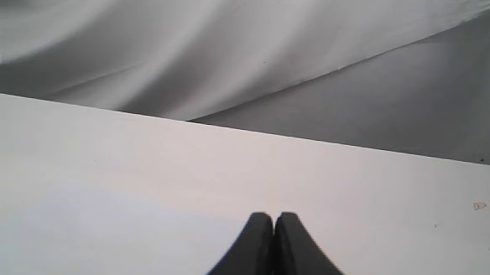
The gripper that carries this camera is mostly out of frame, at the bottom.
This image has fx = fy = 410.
Q1. How far are the gripper fingertips from the paper at (96, 259)? Use a full sentence.
A1. The gap between the jaw tips and the paper at (96, 259) is about 15.7 inches.

